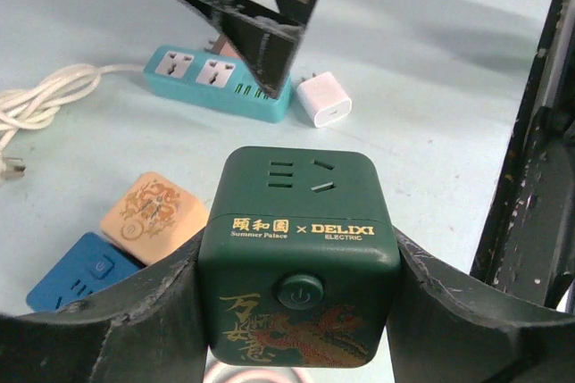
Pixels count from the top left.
width of the white charger at (322,95) in scene (centimetres) = 4.4
the teal power strip at (206,79) depth value (centimetres) = 39.9
real distance the teal power strip at (206,79) to the white charger at (322,95) (centimetres) = 12.3
